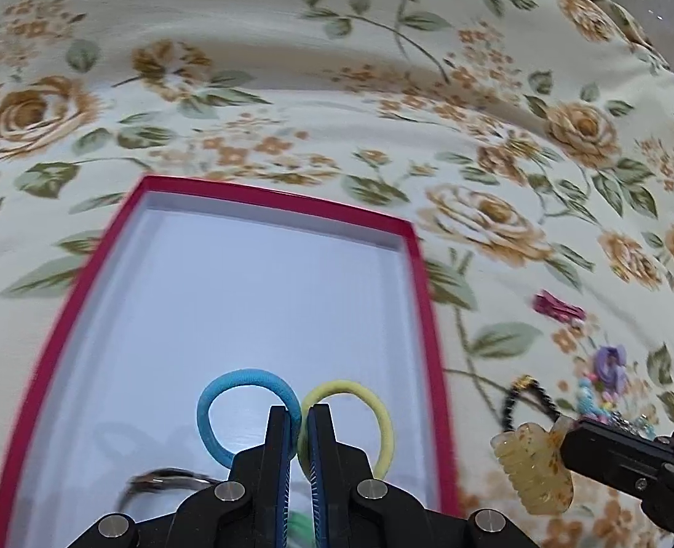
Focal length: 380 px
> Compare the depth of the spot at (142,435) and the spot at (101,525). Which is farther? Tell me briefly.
The spot at (142,435) is the farther one.
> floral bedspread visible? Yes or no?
Yes.
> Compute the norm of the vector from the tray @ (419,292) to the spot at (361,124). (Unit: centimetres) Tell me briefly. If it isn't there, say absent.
Around 26.6 cm, point to point.
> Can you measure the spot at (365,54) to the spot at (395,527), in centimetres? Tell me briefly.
It's about 52.0 cm.
